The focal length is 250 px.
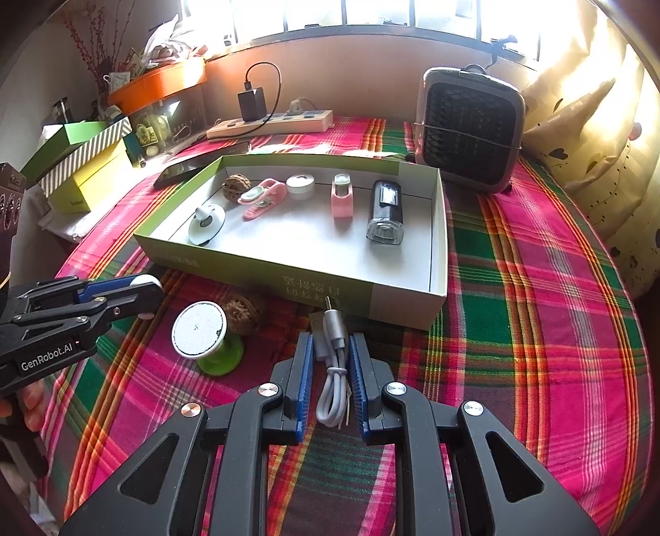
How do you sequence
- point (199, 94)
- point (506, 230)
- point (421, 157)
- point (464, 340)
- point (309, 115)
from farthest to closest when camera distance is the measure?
1. point (199, 94)
2. point (309, 115)
3. point (421, 157)
4. point (506, 230)
5. point (464, 340)

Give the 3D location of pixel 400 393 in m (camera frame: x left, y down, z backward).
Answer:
(-0.024, 0.039, -0.076)

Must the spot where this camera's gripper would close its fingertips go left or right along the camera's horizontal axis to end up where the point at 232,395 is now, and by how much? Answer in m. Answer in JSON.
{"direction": "left", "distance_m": 0.054}

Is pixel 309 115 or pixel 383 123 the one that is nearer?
pixel 309 115

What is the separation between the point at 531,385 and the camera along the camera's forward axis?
10.8 centimetres

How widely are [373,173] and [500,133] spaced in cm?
14.1

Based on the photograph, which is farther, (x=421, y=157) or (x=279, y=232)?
(x=421, y=157)

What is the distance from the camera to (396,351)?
13.6cm

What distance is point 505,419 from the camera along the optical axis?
99mm

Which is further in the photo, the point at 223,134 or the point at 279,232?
the point at 223,134

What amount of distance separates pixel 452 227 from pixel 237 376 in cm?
20.3

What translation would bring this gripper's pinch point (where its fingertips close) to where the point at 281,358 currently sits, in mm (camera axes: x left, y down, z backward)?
(28, 10, -9)

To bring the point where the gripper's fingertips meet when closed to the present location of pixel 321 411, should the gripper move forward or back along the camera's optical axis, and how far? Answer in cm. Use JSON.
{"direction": "back", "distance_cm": 2.5}

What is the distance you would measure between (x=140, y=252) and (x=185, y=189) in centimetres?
8.2

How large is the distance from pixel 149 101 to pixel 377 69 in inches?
19.58

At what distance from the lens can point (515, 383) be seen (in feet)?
0.36

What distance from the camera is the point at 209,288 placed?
0.573ft

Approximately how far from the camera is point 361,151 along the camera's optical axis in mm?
314

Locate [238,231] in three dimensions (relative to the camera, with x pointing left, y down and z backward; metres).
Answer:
(0.080, -0.040, -0.214)

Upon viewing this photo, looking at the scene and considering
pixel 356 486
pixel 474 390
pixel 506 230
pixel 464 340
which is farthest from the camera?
pixel 506 230

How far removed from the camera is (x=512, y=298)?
0.488 feet

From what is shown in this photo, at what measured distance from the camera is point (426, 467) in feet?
0.15

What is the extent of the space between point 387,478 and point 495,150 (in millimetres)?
281

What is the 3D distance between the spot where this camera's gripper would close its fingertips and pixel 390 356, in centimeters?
3.5

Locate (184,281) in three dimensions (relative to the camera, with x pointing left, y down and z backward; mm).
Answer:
(115, 4, -181)

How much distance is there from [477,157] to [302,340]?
0.24 m

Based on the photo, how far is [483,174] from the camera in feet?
0.70
